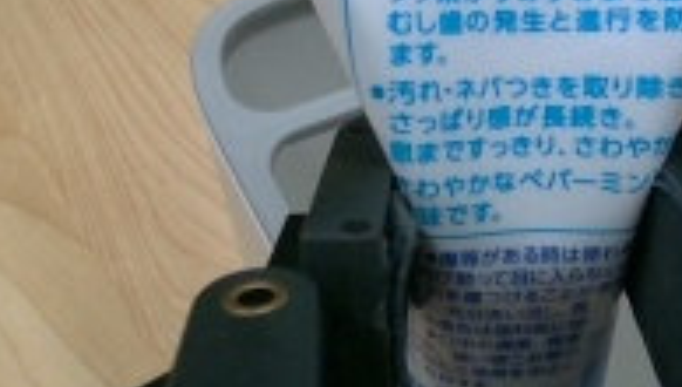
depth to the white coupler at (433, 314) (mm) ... White coupler not found
range to the surface at (342, 297) (mm) ... 75
toothpaste tube pixel ... (536, 43)
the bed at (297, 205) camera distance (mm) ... Can't see any bed
